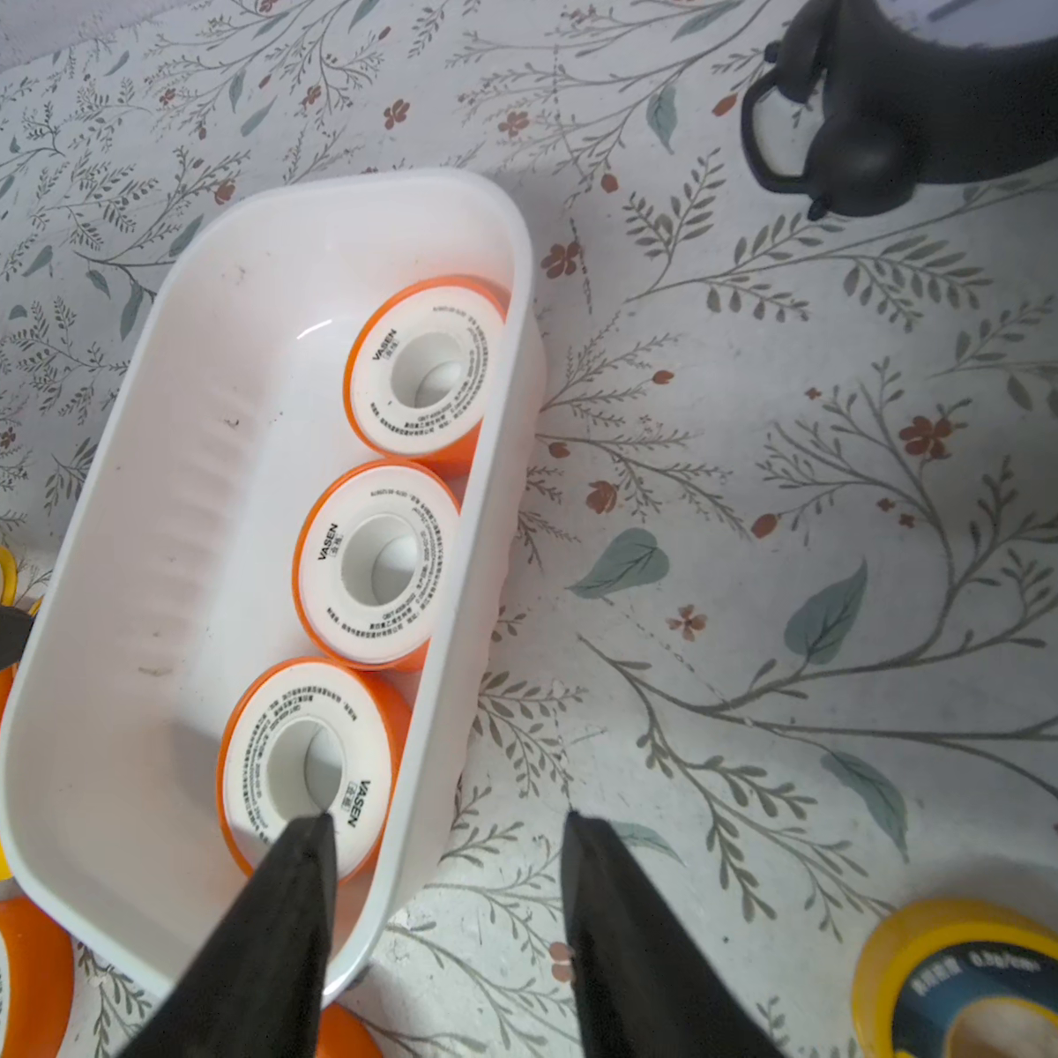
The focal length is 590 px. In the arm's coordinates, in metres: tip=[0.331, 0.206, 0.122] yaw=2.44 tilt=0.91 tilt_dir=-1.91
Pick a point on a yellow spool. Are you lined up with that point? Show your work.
Yellow spool: pixel (972, 982)
Spot straight below the gripper: (588, 809)
Offset right in the image: about 0.087 m
Offset up in the image: about -0.029 m
Image right, in the arm's axes = (cos(yaw), sin(yaw)) = (cos(2.44), sin(2.44)) = (-0.764, 0.645)
Image up, in the arm's axes = (-sin(yaw), cos(yaw)) = (-0.645, -0.764)
Move = offset right * image right + offset up * image up = 0.087 * (-0.764, 0.645) + (-0.029) * (-0.645, -0.764) = (-0.048, 0.078) m
New position = tip + move = (0.331, 0.206) + (-0.048, 0.078) = (0.283, 0.284) m
Distance to move = sqrt((-0.048)^2 + 0.078^2) = 0.092 m
Lined up (within 0.02 m)? 0.092 >= 0.02, so no
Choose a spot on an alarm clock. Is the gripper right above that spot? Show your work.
Alarm clock: pixel (966, 90)
Spot straight below the gripper: (588, 809)
Offset right in the image: about 0.132 m
Offset up in the image: about 0.186 m
Image right, in the arm's axes = (cos(yaw), sin(yaw)) = (cos(2.44), sin(2.44)) = (-0.764, 0.645)
Image up, in the arm's axes = (-sin(yaw), cos(yaw)) = (-0.645, -0.764)
Move = offset right * image right + offset up * image up = 0.132 * (-0.764, 0.645) + 0.186 * (-0.645, -0.764) = (-0.221, -0.057) m
New position = tip + move = (0.331, 0.206) + (-0.221, -0.057) = (0.110, 0.149) m
Distance to move = sqrt((-0.221)^2 + (-0.057)^2) = 0.228 m
Lined up (within 0.02 m)? 0.228 >= 0.02, so no
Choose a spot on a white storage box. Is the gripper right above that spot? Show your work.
White storage box: pixel (167, 622)
Spot straight below the gripper: (588, 809)
Offset right in the image: about -0.171 m
Offset up in the image: about 0.063 m
Image right, in the arm's axes = (cos(yaw), sin(yaw)) = (cos(2.44), sin(2.44)) = (-0.764, 0.645)
Image up, in the arm's axes = (-sin(yaw), cos(yaw)) = (-0.645, -0.764)
Move = offset right * image right + offset up * image up = -0.171 * (-0.764, 0.645) + 0.063 * (-0.645, -0.764) = (0.090, -0.158) m
New position = tip + move = (0.331, 0.206) + (0.090, -0.158) = (0.421, 0.048) m
Distance to move = sqrt(0.090^2 + (-0.158)^2) = 0.182 m
Lined up (within 0.02 m)? 0.182 >= 0.02, so no
